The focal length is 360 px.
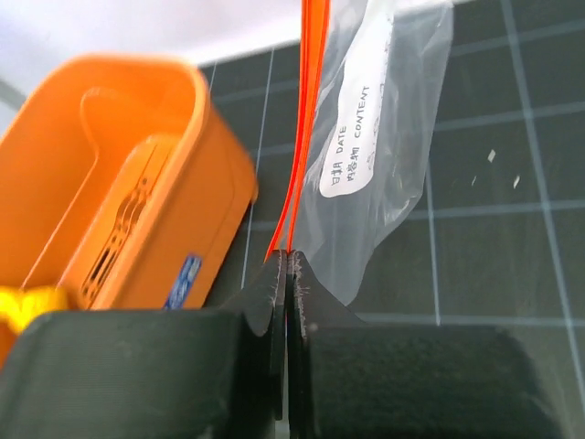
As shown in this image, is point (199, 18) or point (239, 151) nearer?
point (239, 151)

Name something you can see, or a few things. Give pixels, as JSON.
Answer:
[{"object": "zipper", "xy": [306, 119]}]

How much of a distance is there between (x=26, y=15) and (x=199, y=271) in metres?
0.55

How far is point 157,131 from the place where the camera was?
518 millimetres

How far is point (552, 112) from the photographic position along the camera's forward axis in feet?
1.21

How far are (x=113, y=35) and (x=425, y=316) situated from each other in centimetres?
64.0

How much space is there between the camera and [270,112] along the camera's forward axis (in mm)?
509

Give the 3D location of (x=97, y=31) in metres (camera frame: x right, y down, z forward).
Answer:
(-0.329, -0.314, 0.592)

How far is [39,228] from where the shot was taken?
1.521 ft

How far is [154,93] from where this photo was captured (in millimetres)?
429

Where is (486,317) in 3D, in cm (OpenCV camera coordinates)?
(17.5, 8.9, 32.2)

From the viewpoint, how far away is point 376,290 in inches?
14.38

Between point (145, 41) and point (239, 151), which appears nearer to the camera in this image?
point (239, 151)

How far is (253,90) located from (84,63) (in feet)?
0.73

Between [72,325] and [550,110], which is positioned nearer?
[72,325]

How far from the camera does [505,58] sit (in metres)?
0.41

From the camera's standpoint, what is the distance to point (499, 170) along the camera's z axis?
1.201ft

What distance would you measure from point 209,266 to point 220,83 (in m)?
0.32
